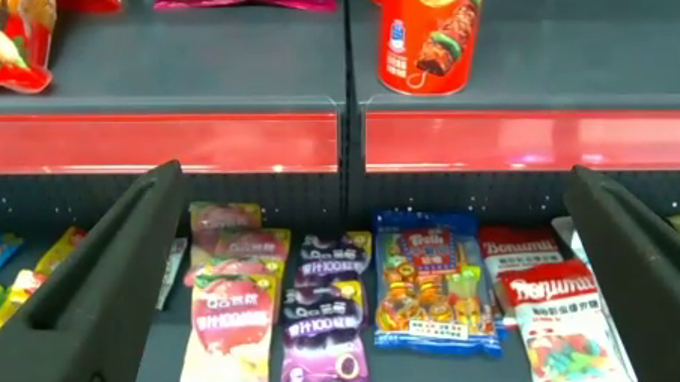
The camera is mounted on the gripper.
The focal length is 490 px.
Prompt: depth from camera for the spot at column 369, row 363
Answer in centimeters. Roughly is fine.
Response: 62 centimeters

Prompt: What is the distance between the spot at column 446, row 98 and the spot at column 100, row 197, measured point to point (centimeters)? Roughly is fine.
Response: 68 centimeters

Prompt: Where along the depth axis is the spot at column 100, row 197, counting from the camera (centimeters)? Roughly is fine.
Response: 82 centimeters

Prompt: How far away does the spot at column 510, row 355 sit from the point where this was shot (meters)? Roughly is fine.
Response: 0.63 meters

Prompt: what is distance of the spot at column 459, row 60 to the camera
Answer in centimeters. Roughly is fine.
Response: 32 centimeters

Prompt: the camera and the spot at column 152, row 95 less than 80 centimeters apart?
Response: yes

